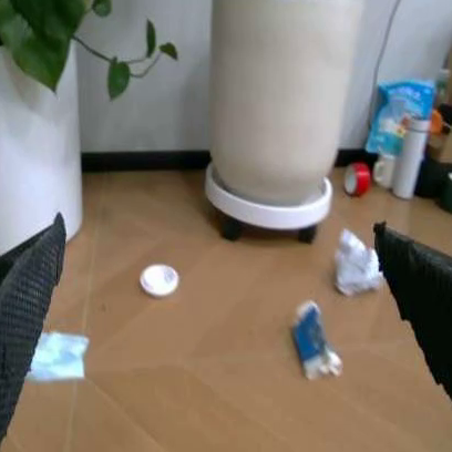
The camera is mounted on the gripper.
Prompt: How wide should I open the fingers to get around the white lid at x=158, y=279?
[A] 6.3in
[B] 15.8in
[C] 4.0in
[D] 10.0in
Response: [C] 4.0in

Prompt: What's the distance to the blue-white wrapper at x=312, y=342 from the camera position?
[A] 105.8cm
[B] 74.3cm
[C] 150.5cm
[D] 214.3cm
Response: [B] 74.3cm

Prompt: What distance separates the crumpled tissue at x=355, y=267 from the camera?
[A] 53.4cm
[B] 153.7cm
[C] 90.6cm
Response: [C] 90.6cm

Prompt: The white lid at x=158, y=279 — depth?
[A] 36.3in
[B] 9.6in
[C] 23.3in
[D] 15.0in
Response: [A] 36.3in

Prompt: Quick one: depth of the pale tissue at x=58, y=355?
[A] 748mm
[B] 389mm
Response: [A] 748mm

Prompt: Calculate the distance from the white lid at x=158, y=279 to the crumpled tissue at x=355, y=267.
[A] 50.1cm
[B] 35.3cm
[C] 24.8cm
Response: [A] 50.1cm

